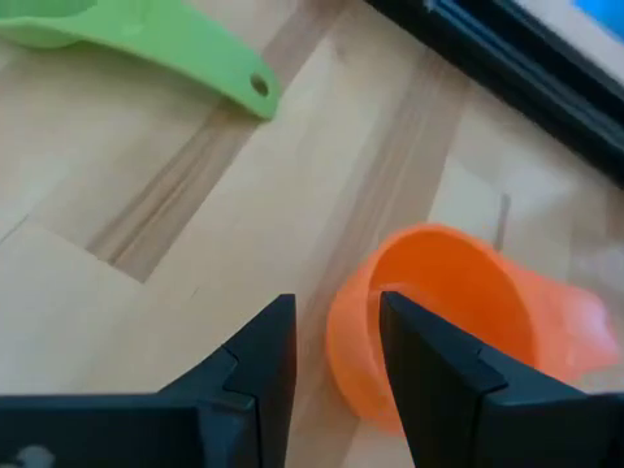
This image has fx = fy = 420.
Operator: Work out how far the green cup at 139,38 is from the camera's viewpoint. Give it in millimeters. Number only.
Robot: 159
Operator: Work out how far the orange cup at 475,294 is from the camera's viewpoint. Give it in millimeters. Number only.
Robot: 165
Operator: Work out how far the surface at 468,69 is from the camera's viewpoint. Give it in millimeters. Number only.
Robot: 269
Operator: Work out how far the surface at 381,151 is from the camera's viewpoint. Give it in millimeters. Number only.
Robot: 212
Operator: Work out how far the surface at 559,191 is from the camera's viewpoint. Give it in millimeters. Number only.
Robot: 257
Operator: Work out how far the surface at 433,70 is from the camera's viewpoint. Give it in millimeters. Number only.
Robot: 261
